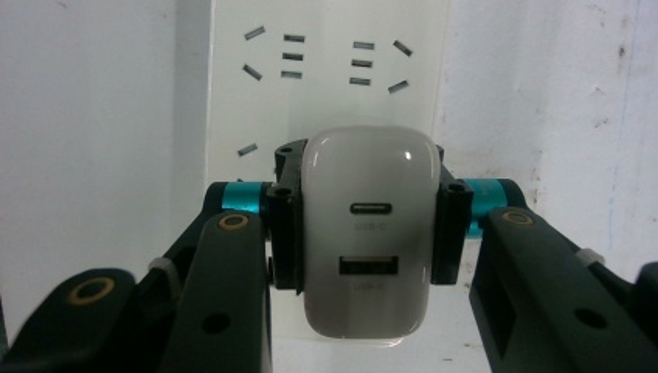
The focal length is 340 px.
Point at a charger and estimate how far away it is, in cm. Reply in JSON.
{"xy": [371, 167], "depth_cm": 8.5}
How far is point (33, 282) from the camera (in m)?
0.17
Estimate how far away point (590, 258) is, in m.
0.07
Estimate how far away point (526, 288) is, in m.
0.06
